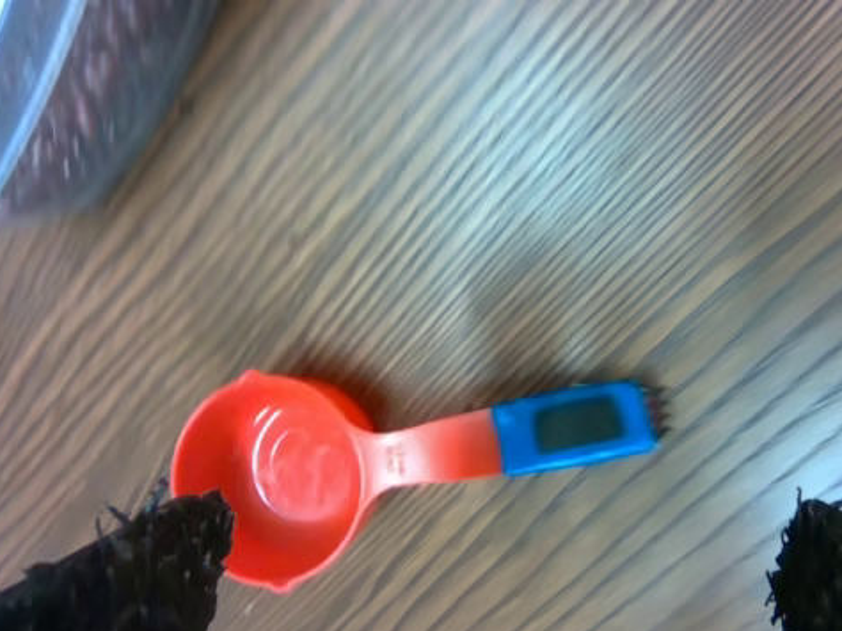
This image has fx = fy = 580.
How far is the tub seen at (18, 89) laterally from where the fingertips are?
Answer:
Left by 4.3 in
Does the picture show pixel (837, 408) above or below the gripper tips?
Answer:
Above
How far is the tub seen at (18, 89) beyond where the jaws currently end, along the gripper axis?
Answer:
2.5 in
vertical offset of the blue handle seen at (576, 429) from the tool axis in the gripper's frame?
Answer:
Down by 1.3 in
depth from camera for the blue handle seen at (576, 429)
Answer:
6.9 in
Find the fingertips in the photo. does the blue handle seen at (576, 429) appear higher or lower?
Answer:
Higher
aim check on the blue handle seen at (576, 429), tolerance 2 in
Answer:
Yes
